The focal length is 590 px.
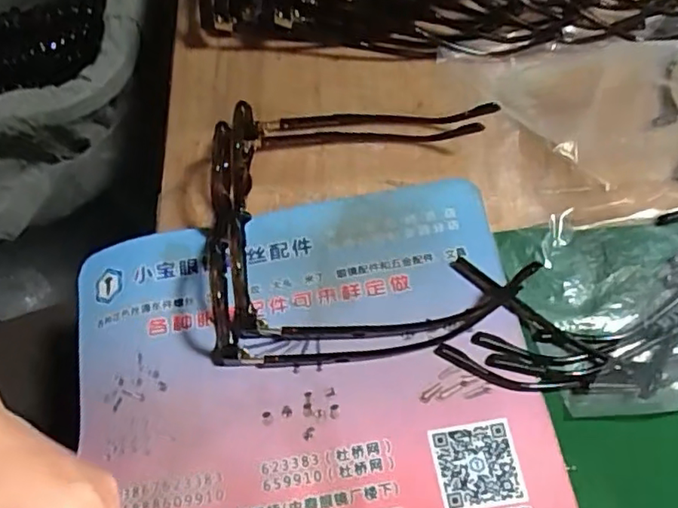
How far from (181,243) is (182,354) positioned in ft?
0.22

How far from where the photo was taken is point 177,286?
0.33 m

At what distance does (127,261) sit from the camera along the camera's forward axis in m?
0.34

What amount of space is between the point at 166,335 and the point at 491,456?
0.18m

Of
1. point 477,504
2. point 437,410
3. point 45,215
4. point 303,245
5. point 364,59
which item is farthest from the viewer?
point 45,215

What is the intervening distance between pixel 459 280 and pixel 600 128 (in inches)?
5.42

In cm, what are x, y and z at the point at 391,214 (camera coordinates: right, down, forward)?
(3.0, -2.2, 33.9)

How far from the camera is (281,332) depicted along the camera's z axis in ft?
1.00

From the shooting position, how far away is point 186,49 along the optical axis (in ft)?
1.39

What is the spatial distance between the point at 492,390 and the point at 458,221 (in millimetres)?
99

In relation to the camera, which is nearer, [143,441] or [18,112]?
[143,441]

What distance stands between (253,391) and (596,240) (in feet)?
0.67

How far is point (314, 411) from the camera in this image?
28.9 cm

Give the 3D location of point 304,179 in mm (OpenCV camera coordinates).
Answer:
(-21, -45, 363)

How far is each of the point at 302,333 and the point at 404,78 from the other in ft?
0.63

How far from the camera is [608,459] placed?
0.27 meters

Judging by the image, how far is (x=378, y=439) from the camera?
0.918ft

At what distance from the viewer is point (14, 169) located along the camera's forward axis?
63.3 centimetres

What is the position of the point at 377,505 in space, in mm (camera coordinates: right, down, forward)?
(18, 117, 265)

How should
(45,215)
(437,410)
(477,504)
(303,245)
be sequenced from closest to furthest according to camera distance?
(477,504) → (437,410) → (303,245) → (45,215)

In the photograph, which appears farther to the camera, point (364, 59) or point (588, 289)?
point (364, 59)

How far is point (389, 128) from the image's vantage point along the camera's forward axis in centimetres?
37.6

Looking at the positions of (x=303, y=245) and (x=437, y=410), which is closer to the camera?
(x=437, y=410)
